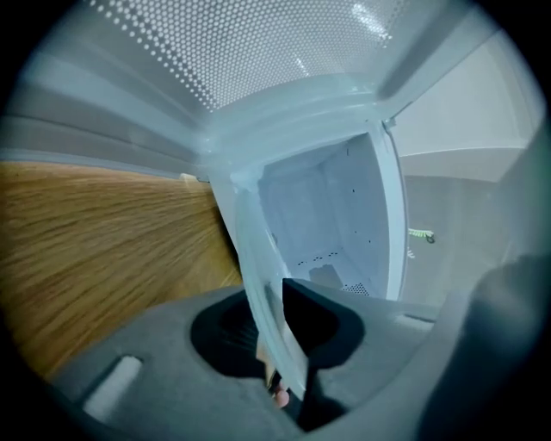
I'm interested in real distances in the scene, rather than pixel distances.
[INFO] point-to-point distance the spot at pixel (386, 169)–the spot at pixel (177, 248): 23.4cm
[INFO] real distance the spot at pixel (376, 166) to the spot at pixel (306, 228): 29.2cm
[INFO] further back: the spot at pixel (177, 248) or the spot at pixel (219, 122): The spot at pixel (177, 248)
